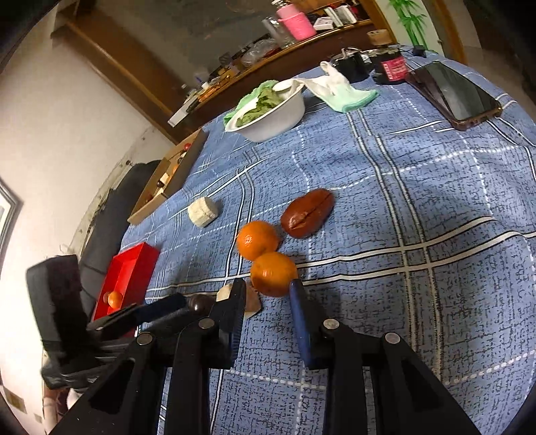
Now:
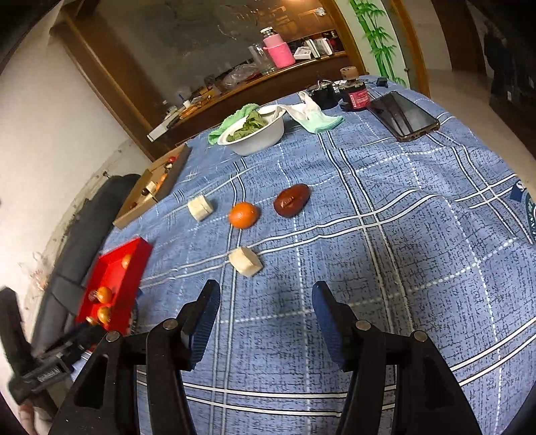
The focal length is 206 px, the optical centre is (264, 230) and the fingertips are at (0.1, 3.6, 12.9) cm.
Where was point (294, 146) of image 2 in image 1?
[316, 129]
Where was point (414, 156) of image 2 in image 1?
[482, 155]
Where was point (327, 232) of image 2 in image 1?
[352, 271]
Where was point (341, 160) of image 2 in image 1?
[379, 153]
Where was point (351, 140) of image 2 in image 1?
[391, 122]
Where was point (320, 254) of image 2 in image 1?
[338, 307]
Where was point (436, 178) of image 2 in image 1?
[510, 195]
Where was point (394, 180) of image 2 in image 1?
[454, 190]
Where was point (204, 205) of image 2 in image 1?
[205, 211]
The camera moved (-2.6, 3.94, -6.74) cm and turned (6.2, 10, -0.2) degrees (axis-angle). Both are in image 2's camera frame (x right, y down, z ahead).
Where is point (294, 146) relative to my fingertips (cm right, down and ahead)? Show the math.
In image 1: (316, 129)
Lens distortion: too large to triangulate
Depth ≈ 31.5 cm
Right of the camera ≈ 4.8 cm
Down from the camera ≈ -13.9 cm
Offset = (right, down, depth) − fingertips = (4.8, -13.9, 31.5) − (0.1, 3.6, 12.9) = (4.7, -17.5, 18.6) cm
Between the fingers? no
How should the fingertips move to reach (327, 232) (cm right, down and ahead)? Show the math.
In image 1: (352, 271)
Lens distortion: small
Without the rotation = (352, 271) rotated by (-6.2, -10, 0.2) degrees = (314, 292)
Parallax in y = 292 − 232 = 60 px
Pixels from centre = 292 − 230 = 62 px
Depth = (focal length × move down − pixels from centre × move ahead) ÷ parallax = (206 × 3.94 − 62 × (-6.74)) ÷ 60 = (811.64 − (-417.88)) ÷ 60 = 1229.52 ÷ 60 = 20.5 cm
Right of the camera = (x − centre x) × depth ÷ focal length = (327 − 264) × 20.5 ÷ 206 = 6.3 cm
Down from the camera = (y − centre y) × depth ÷ focal length = (232 − 230) × 20.5 ÷ 206 = 0.2 cm
Offset = (right, down, depth) − fingertips = (6.3, 0.2, 20.5) − (0.1, 3.6, 12.9) = (6.2, -3.4, 7.6) cm
Between the fingers? no
